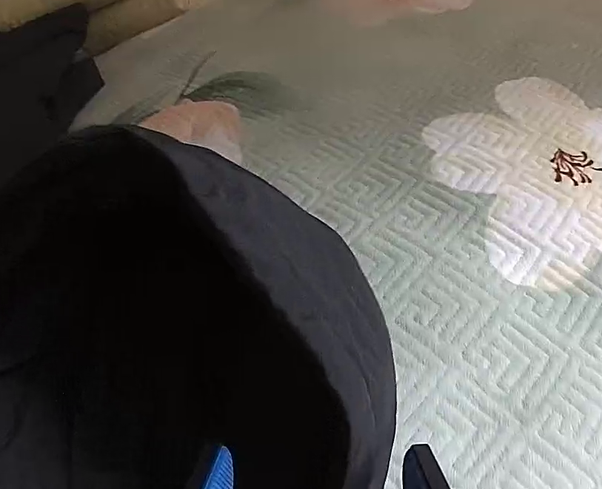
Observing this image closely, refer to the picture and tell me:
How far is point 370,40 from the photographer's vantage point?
426mm

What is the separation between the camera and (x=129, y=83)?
1.763 ft

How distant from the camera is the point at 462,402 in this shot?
20.3 centimetres

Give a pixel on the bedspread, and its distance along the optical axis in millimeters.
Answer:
(580, 327), 206 millimeters

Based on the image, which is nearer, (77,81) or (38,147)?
(38,147)

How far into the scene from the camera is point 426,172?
0.980 feet

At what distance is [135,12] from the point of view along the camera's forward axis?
615 millimetres

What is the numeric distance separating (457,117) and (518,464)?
247 mm

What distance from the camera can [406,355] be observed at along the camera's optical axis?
22.6 cm

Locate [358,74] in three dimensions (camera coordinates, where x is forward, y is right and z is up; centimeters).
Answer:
(39.1, 4.9, 15.6)

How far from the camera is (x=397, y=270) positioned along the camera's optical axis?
258 millimetres

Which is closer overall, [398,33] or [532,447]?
[532,447]

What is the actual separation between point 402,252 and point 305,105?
17.9 centimetres

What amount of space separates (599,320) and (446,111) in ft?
0.642

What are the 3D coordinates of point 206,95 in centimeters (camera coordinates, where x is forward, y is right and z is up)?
(44.2, -9.5, 15.4)

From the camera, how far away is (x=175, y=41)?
58.0cm

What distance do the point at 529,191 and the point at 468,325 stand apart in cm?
10.6

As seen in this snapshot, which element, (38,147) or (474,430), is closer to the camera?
(474,430)
